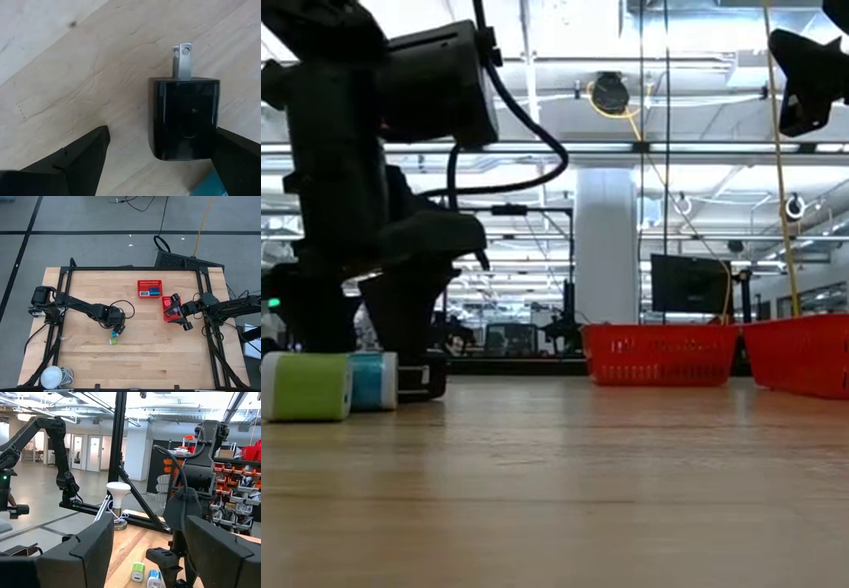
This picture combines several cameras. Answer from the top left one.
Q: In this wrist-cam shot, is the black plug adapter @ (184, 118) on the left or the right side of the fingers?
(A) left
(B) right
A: B
